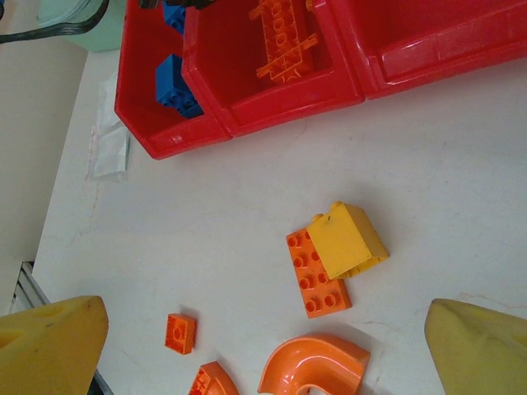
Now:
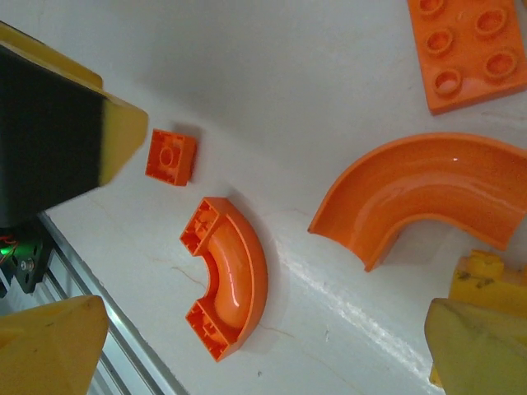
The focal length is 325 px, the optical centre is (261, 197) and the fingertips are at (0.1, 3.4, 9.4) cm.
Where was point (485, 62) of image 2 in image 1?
[322, 300]
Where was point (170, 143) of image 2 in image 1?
[179, 324]
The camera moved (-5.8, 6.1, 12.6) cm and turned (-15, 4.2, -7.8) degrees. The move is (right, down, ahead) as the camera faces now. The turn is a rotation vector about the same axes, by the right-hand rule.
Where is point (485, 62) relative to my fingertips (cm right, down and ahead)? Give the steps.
Same point in image 1: (322, 300)
Lens distortion: small
Without the rotation = (322, 300) rotated by (15, -4.2, 7.8) degrees = (287, 217)
Shift in x = 287 - 485 = -198 px
Pixels from centre = 287 - 261 = 26 px
Depth = (focal length * move right - pixels from centre * move ahead) / shift = (325 * (-5.8) - 26 * 12.6) / (-198) = (-1885 - 327.6) / (-198) = -2212.6 / (-198) = 11.2 cm
Right of the camera = (x - centre x) * depth / focal length = (485 - 261) * 11.2 / 325 = 7.7 cm
Down from the camera = (y - centre y) * depth / focal length = (62 - 197) * 11.2 / 325 = -4.7 cm
Offset = (right, down, depth) - fingertips = (7.7, -4.7, 11.2) - (0.1, 3.4, 9.4) = (7.6, -8.1, 1.8) cm
Is that point where the fingertips would close? no
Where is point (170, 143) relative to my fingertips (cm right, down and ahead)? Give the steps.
Same point in image 1: (179, 324)
Lens distortion: small
Without the rotation = (179, 324) rotated by (15, -4.2, 7.8) degrees = (148, 222)
Shift in y = 222 - 143 = 79 px
Pixels from centre = 222 - 197 = 25 px
Depth = (focal length * move down - pixels from centre * move ahead) / shift = (325 * 6.1 - 25 * 12.6) / 79 = (1982.5 - 315) / 79 = 1667.5 / 79 = 21.1 cm
Right of the camera = (x - centre x) * depth / focal length = (170 - 261) * 21.1 / 325 = -5.9 cm
Down from the camera = (y - centre y) * depth / focal length = (143 - 197) * 21.1 / 325 = -3.5 cm
Offset = (right, down, depth) - fingertips = (-5.9, -3.5, 21.1) - (0.1, 3.4, 9.4) = (-6.0, -6.9, 11.7) cm
Is that point where the fingertips would close? no
